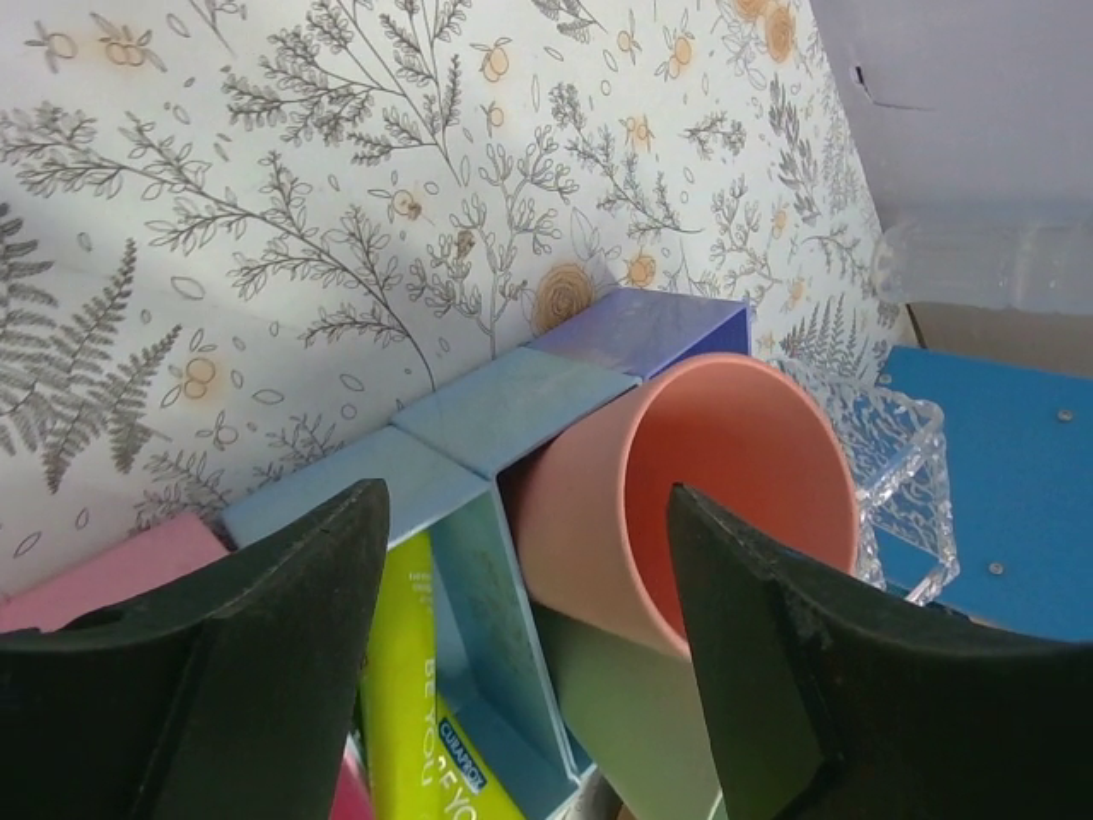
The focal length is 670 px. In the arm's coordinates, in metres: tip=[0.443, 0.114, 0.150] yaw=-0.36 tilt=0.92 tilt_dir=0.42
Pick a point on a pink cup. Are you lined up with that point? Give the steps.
Pink cup: at (719, 426)
Going straight down, the gripper lands at: (287, 390)
Error right in the image: about 0.095 m
Error up in the image: about -0.006 m
Image right, in the arm's axes = (cos(yaw), sin(yaw)) = (cos(-0.36), sin(-0.36)) = (0.936, -0.352)
Image up, in the arm's axes = (-sin(yaw), cos(yaw)) = (0.352, 0.936)
Move = error right * image right + error up * image up = 0.095 * (0.936, -0.352) + (-0.006) * (0.352, 0.936) = (0.087, -0.039) m
Target = tip + move = (0.443, 0.114) + (0.087, -0.039) = (0.530, 0.075) m
Length of the move = sqrt(0.087^2 + (-0.039)^2) = 0.095 m
Lined up (within 0.02 m)? 0.095 >= 0.02, so no
